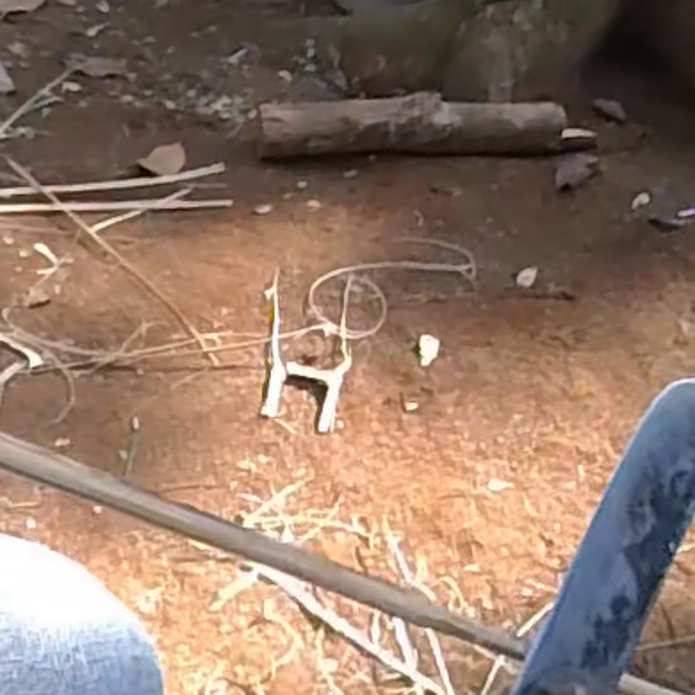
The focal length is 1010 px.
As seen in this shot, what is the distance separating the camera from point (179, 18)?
160.7cm

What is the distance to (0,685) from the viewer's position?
0.901 feet

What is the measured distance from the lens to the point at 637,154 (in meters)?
1.46

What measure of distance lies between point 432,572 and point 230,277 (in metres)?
0.43

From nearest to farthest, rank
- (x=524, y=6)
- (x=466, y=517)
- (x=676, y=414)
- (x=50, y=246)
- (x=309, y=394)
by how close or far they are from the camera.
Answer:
(x=676, y=414)
(x=466, y=517)
(x=309, y=394)
(x=50, y=246)
(x=524, y=6)

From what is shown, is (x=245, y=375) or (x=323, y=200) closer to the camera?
(x=245, y=375)

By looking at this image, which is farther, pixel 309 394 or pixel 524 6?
pixel 524 6

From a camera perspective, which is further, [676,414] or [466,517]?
[466,517]

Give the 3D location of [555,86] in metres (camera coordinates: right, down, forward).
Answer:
(0.313, -0.398, 1.555)

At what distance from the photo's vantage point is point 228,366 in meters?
1.00

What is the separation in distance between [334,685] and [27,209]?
0.69 meters

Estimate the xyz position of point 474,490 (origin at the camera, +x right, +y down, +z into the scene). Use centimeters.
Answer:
(11.1, 12.6, 90.7)

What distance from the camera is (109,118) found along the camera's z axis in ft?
4.55

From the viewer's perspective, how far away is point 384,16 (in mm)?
1538

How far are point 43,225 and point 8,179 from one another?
0.335 feet

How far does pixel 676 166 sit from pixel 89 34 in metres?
0.90

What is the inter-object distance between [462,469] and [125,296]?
0.41m

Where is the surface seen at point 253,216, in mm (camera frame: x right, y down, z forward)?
(-116, -162, 1231)

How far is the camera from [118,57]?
1.50 m

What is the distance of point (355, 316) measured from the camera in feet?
3.56

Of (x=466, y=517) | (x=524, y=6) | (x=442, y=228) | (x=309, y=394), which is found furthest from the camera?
(x=524, y=6)

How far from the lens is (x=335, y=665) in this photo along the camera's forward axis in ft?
2.50

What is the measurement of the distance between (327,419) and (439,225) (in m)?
0.40
